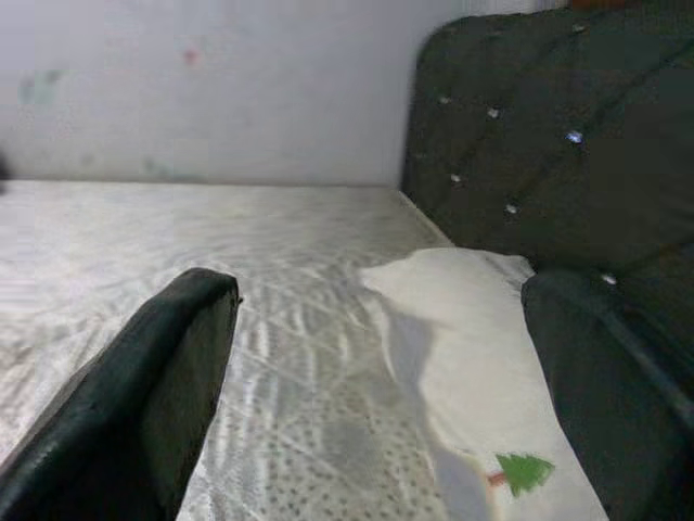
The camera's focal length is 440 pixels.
Please report the distance between the lens and point [352, 462]. Reply in plain English. The z-distance from the camera to point [352, 462] is 53.6 cm.
the depth at point [130, 282]? Reply in plain English. Point [130, 282] sits 85.4 cm from the camera.
Estimate the distance from the camera to the pillow near [477, 346]. Reply in plain English. The range from the camera to the pillow near [477, 346] is 52.6 cm.
